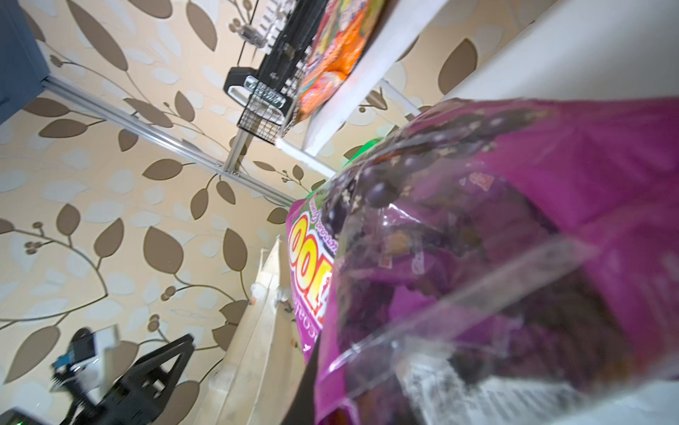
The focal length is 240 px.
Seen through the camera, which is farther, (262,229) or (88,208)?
(262,229)

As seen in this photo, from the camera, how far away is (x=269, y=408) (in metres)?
0.244

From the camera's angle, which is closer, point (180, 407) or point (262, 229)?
point (180, 407)

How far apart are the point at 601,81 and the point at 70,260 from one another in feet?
3.491

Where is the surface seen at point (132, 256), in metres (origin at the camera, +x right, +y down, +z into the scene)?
(-0.639, 0.140, 0.702)

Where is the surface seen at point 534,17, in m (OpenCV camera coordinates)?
(0.323, -0.308, 0.413)

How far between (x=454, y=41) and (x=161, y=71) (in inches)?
28.60

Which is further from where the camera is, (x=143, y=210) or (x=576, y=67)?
(x=143, y=210)

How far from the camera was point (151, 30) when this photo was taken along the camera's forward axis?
0.546 meters

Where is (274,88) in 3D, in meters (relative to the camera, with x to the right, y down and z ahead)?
(-0.133, -0.198, 0.426)

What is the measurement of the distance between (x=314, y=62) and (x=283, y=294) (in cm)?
24.1

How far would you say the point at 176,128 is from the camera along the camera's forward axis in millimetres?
806

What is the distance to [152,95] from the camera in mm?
703

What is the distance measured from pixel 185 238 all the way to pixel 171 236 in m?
0.039

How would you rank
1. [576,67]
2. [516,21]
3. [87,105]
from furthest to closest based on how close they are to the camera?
[87,105] > [516,21] > [576,67]

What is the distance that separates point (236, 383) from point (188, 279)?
484 mm

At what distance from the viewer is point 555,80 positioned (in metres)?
0.227

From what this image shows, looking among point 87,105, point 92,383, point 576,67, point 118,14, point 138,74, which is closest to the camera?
point 576,67

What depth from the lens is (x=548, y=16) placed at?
0.262m

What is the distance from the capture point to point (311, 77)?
201 millimetres

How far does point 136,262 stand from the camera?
2.300ft

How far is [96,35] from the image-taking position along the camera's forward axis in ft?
1.900

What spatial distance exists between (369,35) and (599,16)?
0.224m
